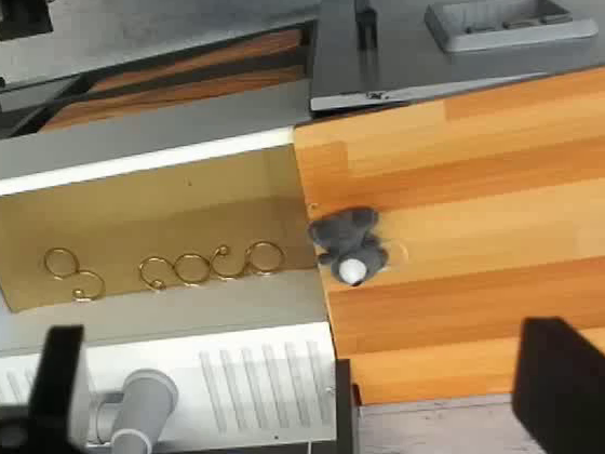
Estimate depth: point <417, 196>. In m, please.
0.603 m.
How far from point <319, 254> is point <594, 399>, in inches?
18.1 in.
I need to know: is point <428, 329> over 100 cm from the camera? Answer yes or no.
No.
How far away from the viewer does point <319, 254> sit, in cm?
59.8 cm.
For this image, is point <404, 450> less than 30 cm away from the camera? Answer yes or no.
No.
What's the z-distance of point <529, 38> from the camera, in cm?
66.3 cm.
